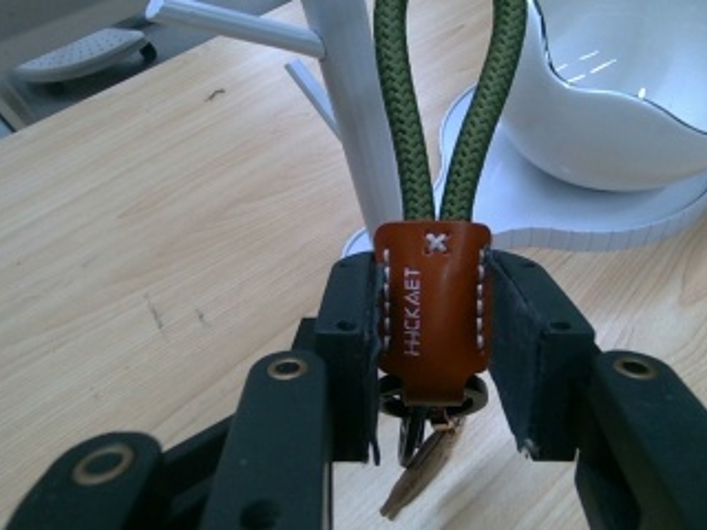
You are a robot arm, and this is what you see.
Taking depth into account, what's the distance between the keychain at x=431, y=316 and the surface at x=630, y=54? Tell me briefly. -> approx 26.0 centimeters
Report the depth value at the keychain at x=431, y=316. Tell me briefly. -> Close to 9.5 centimeters.
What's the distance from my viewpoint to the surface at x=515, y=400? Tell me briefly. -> That's 8.3 centimeters.
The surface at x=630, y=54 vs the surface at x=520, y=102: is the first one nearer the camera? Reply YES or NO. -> NO
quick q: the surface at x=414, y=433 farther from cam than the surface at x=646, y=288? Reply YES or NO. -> NO
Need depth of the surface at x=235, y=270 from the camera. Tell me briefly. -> Around 28.6 centimeters.
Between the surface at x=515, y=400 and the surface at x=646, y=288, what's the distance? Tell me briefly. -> Approximately 18.7 centimeters.
